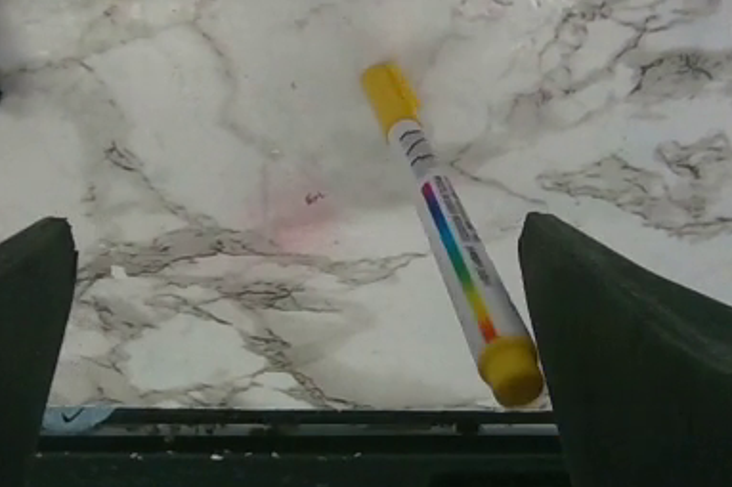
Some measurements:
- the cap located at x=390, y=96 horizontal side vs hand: right
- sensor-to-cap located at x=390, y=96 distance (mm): 235
